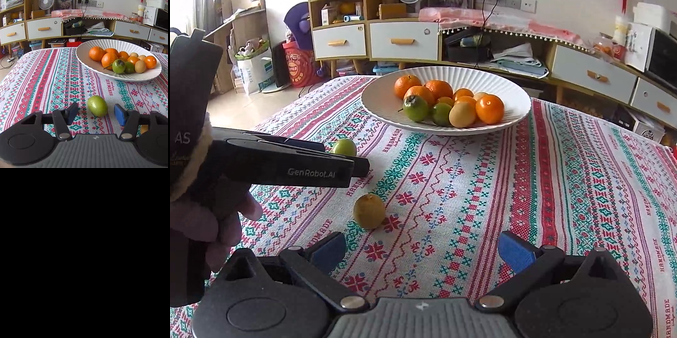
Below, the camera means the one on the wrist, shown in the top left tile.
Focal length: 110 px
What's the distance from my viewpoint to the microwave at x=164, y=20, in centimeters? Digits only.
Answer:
81.9
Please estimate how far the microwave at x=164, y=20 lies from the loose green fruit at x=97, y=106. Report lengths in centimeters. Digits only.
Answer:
123.3
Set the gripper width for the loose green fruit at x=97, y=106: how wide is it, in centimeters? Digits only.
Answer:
2.2
